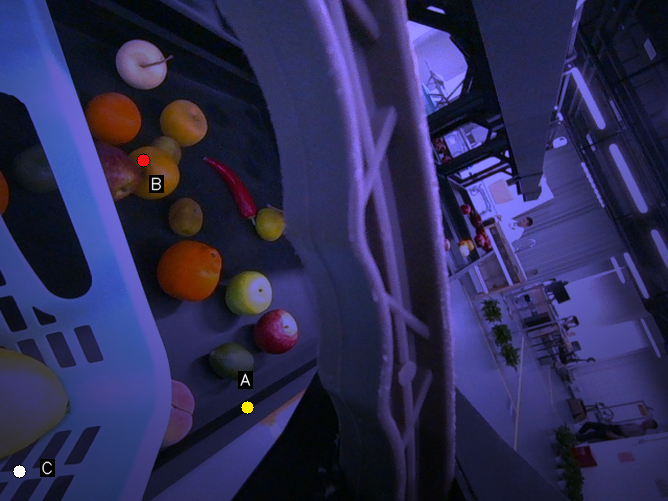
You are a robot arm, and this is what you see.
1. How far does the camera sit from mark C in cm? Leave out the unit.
22
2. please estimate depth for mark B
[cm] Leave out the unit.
62
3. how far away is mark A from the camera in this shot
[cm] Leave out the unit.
66
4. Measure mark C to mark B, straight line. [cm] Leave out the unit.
49
